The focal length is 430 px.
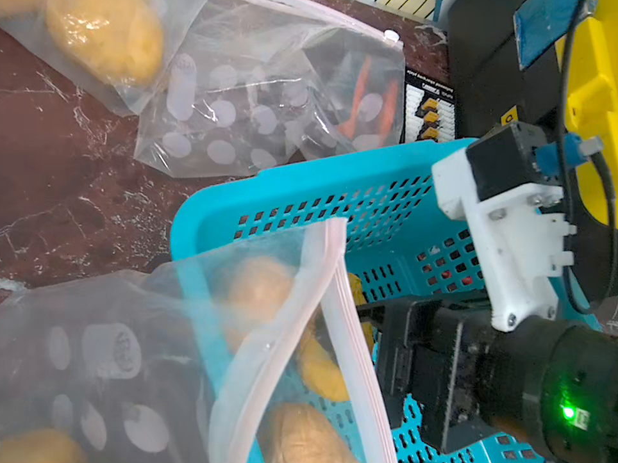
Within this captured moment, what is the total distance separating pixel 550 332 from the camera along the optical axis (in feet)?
0.711

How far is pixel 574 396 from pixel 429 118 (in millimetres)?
332

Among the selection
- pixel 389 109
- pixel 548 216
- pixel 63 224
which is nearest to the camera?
pixel 548 216

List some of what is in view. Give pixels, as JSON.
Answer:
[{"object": "zipper bag", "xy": [79, 367]}]

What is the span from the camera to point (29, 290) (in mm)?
260

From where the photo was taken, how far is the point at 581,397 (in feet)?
0.636

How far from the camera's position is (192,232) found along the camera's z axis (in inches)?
8.58

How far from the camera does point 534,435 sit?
0.205 m

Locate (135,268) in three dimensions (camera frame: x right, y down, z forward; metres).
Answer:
(-0.129, 0.026, 0.299)

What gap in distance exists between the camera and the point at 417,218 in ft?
1.236

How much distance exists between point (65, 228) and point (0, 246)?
44 mm

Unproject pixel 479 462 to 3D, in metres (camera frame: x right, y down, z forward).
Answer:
(0.132, 0.175, 0.363)

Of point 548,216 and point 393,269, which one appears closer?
point 548,216

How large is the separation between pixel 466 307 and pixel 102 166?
267 millimetres

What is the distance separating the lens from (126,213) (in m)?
0.313

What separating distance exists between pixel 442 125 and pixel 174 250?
1.171 feet

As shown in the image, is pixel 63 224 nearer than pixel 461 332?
No

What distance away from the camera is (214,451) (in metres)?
0.085
